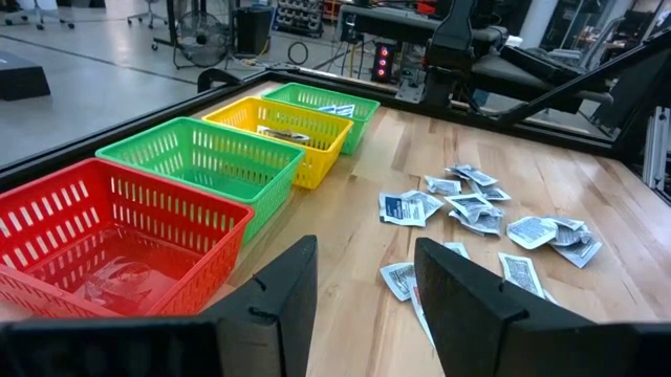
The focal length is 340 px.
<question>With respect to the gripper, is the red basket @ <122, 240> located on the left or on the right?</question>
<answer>left</answer>
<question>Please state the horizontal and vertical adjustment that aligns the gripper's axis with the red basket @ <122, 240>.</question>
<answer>192 mm to the left; 80 mm down</answer>
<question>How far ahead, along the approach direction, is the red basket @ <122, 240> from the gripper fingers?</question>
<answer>about 154 mm</answer>
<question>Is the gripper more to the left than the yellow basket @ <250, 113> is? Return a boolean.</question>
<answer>false</answer>
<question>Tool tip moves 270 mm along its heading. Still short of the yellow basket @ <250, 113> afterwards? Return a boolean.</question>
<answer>true</answer>
